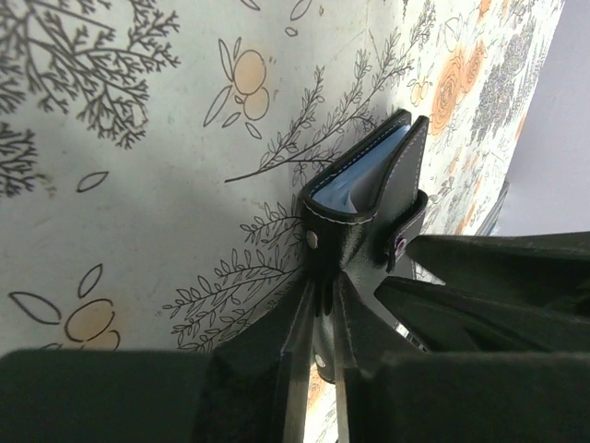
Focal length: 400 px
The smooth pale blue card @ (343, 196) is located 1.5 inches from the end effector's fingertips.
